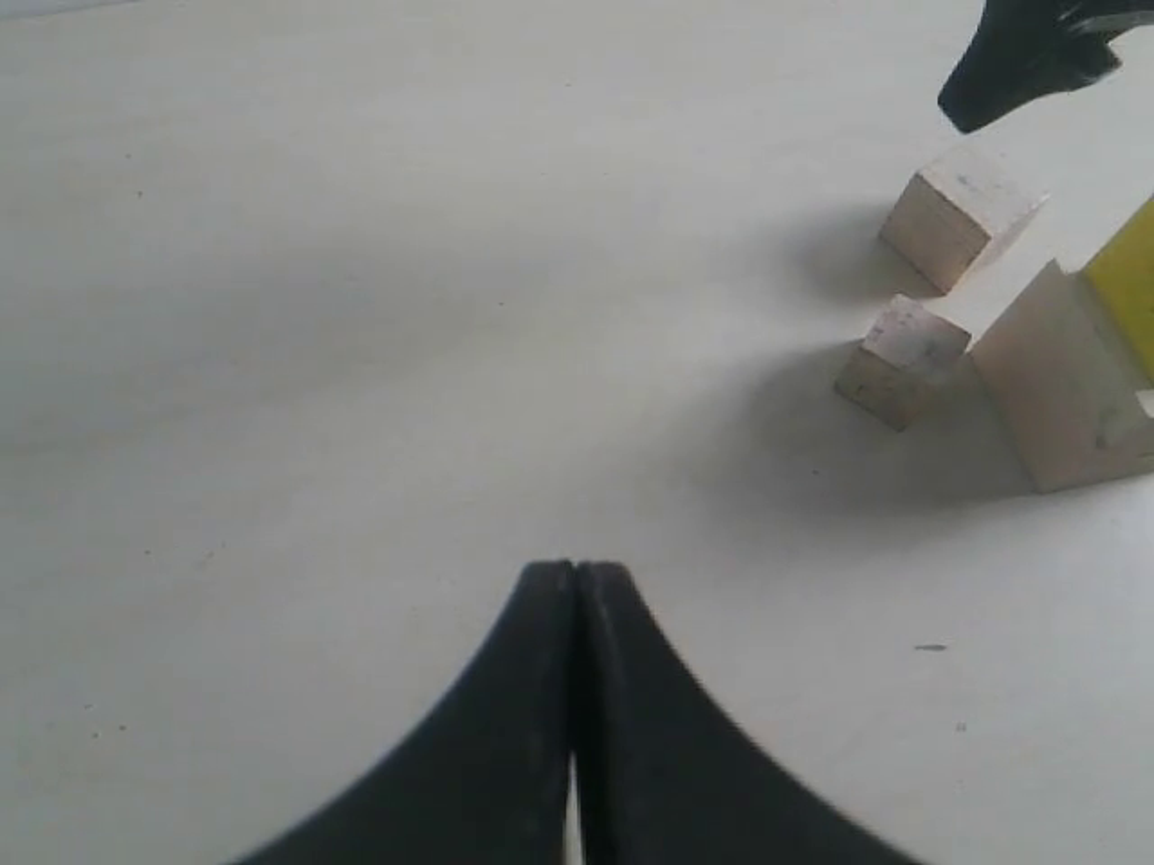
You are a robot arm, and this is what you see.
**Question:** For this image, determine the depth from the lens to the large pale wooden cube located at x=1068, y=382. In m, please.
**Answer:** 0.388

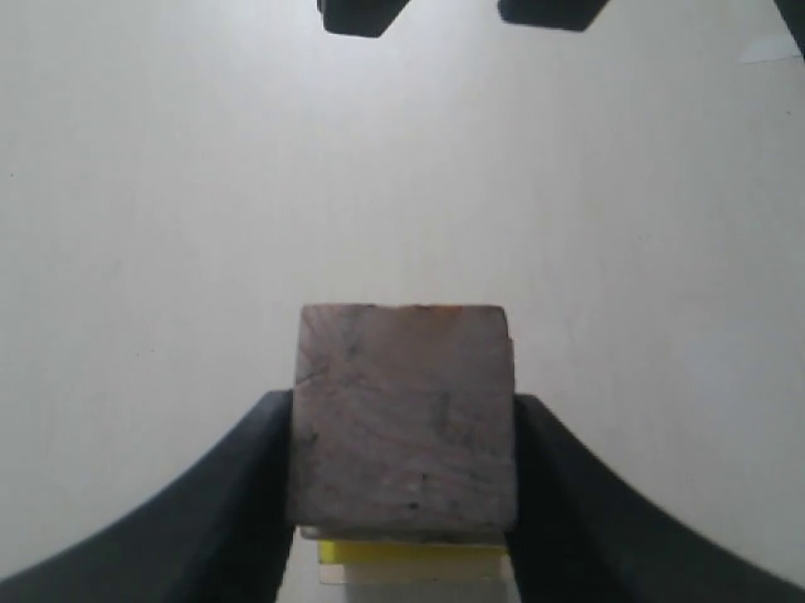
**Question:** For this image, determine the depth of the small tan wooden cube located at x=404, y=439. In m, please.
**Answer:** 0.102

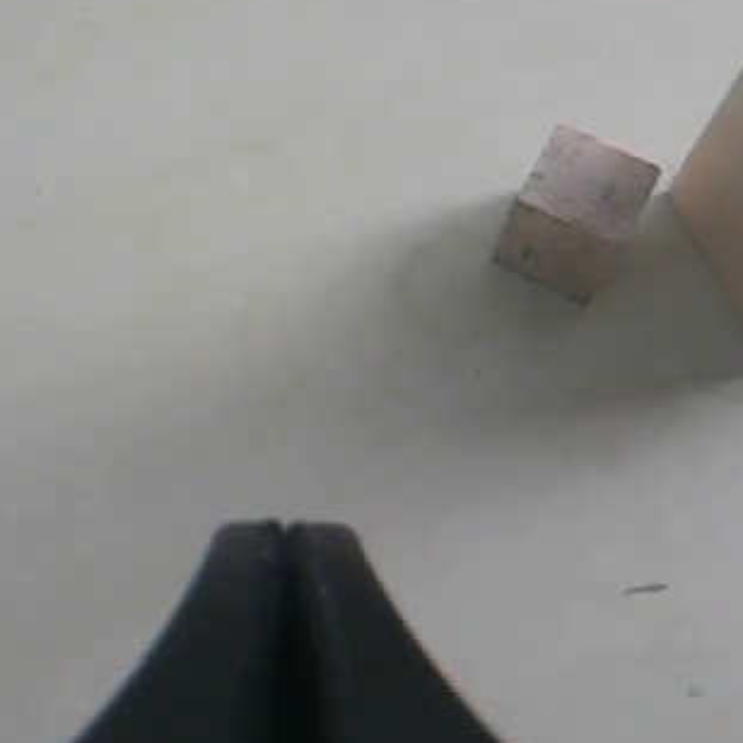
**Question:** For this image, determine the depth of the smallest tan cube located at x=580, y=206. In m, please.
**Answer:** 0.400

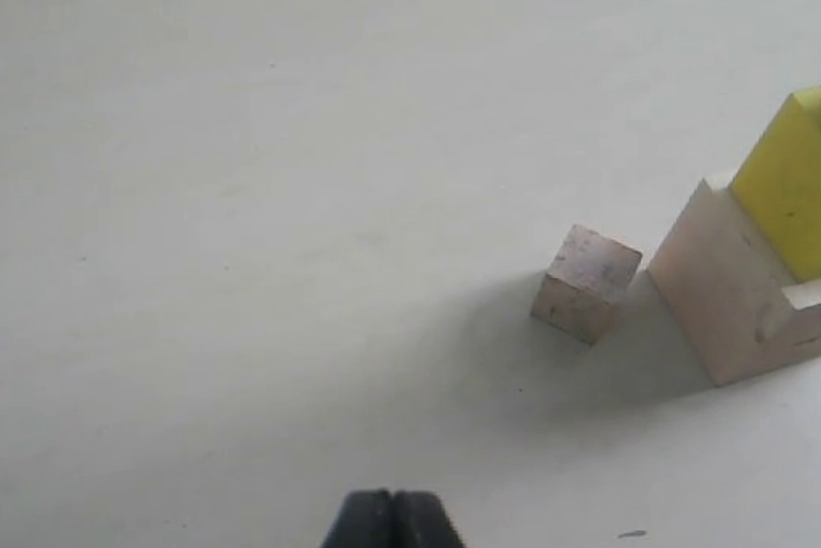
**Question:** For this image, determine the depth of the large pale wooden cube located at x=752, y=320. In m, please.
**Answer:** 0.379

